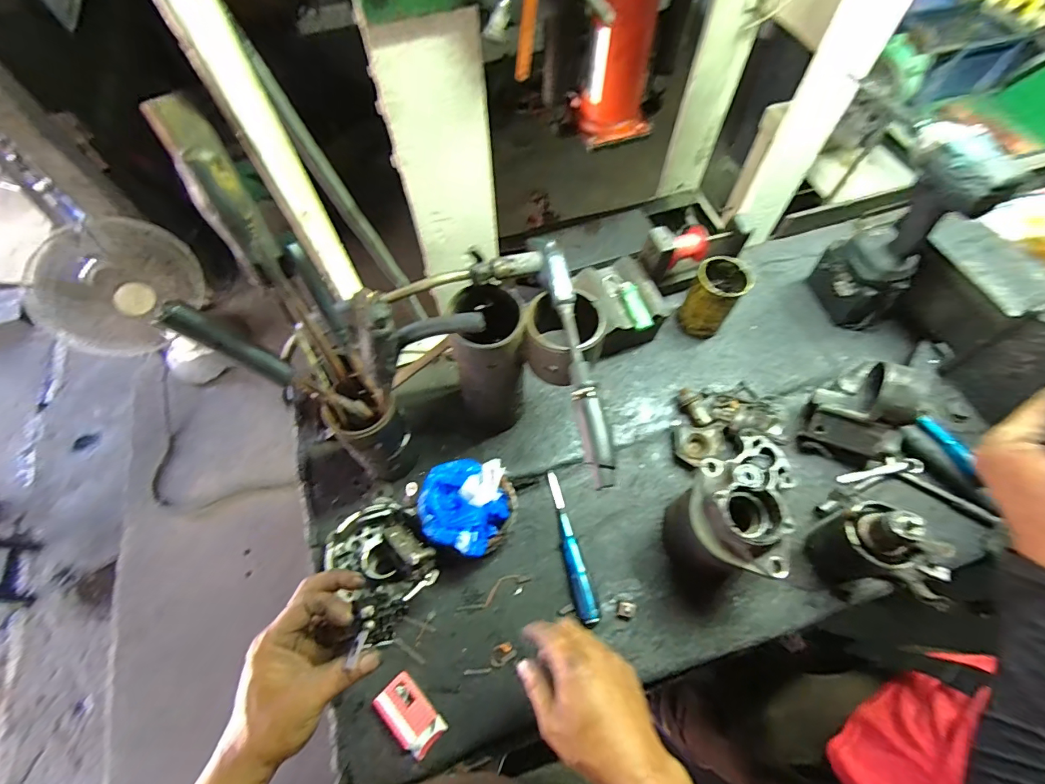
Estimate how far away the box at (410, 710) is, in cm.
52.0
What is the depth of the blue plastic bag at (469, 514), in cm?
56.5
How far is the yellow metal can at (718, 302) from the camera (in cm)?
71.1
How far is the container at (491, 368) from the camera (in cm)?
58.7
